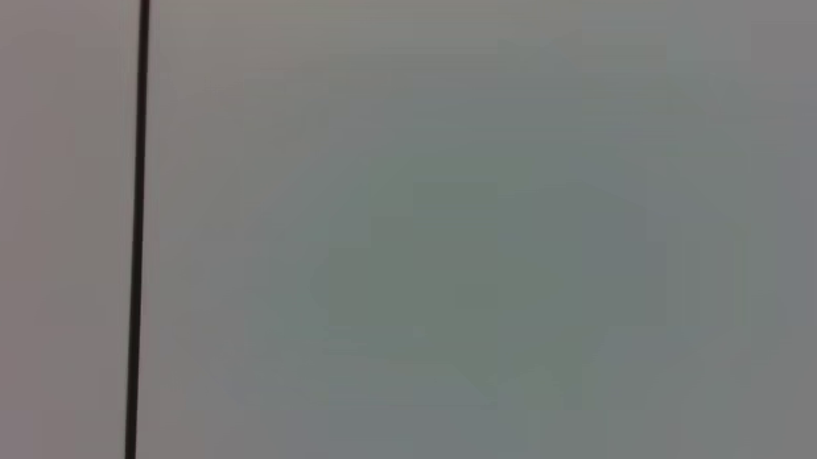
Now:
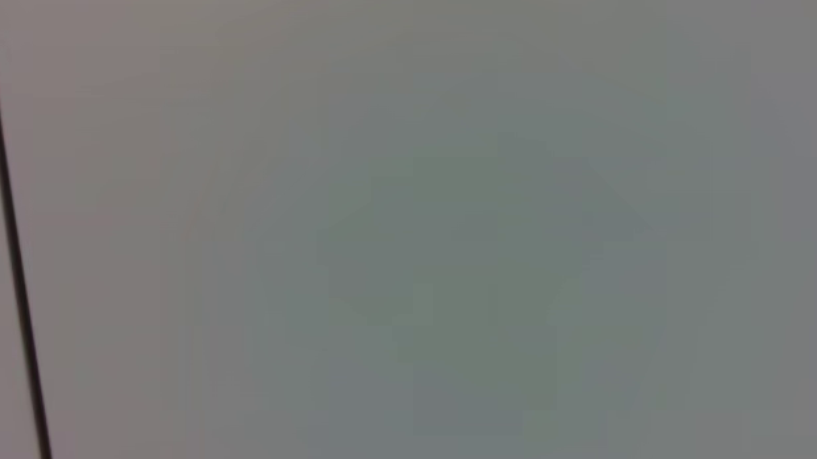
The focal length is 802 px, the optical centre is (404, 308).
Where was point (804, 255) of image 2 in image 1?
out of view
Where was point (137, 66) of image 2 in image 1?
[275, 124]
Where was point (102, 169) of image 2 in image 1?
[227, 212]
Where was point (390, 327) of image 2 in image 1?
[469, 399]
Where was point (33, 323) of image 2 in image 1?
[139, 345]
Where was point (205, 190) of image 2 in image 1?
[317, 244]
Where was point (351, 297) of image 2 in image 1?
[437, 364]
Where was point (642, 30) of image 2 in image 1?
[749, 154]
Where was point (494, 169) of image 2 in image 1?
[591, 263]
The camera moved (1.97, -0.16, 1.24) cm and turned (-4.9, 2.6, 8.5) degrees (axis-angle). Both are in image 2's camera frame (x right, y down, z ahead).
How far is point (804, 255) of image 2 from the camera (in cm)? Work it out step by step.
In image 1: out of view, so can't triangulate
Estimated depth: about 31.8 cm
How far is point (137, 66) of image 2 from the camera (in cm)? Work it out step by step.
In image 1: (275, 124)
Lens distortion: small
Without the rotation = (275, 124) rotated by (4.9, -2.6, -8.5) degrees = (202, 73)
Parallax in x = 202 - 137 = 65 px
Pixels from centre = 202 - 404 = -202 px
Depth = (focal length * move right - pixels from centre * move ahead) / parallax = (802 * 1.97 - (-202) * 1.24) / 65 = (1579.94 - (-250.48)) / 65 = 1830.42 / 65 = 28.2 cm
